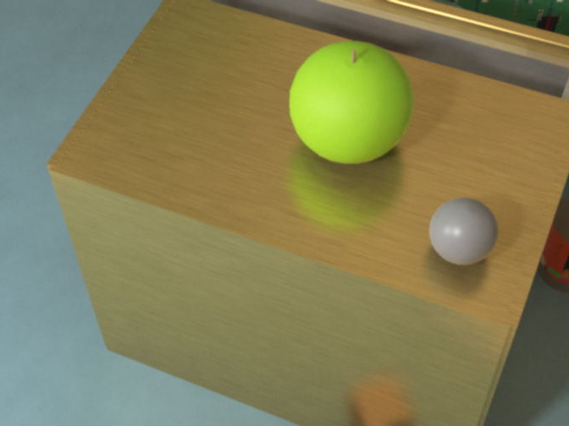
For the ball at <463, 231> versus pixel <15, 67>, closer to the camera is the ball at <463, 231>.
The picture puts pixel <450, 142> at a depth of 71.3 cm.
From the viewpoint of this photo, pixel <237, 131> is 72.2 cm away.
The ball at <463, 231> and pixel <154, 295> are 27.7 cm apart.
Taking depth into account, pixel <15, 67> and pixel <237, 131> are 50.4 cm apart.
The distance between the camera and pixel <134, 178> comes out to 69.8 cm.
